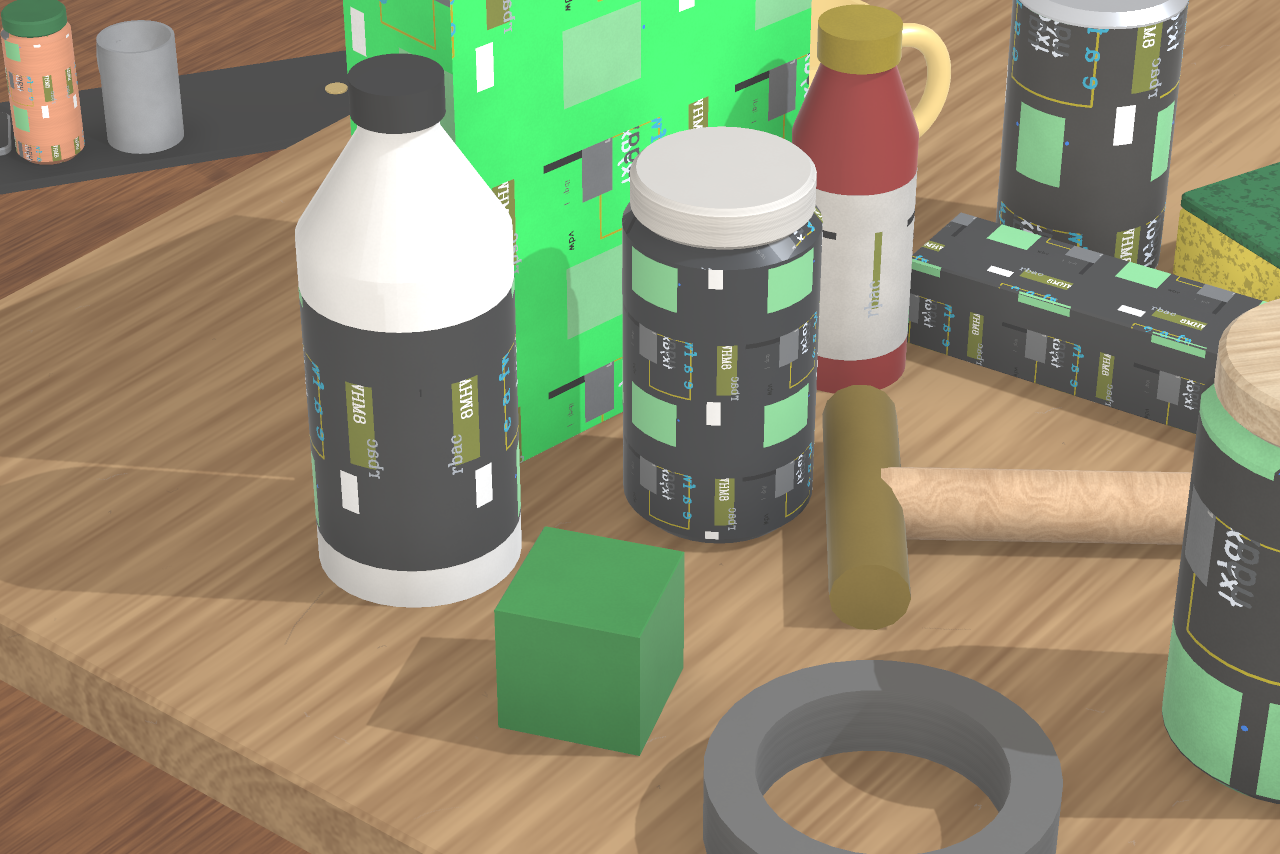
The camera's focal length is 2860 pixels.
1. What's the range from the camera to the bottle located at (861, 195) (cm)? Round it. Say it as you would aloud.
one hundred two centimetres
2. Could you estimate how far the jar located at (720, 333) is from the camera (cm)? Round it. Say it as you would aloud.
ninety-three centimetres
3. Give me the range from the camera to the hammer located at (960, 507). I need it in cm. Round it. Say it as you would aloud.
ninety-seven centimetres
